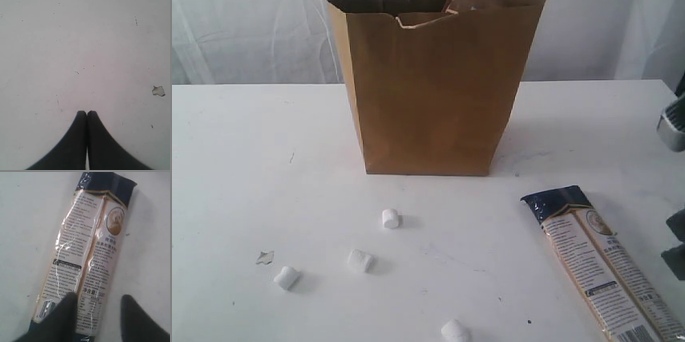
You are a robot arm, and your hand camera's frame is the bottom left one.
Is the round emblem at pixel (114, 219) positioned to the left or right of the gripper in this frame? Right.
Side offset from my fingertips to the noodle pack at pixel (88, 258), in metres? 0.015 m left.
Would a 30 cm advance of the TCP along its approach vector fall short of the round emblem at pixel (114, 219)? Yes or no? No.
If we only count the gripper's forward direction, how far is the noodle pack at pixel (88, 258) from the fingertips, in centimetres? Approx. 17.4 cm.
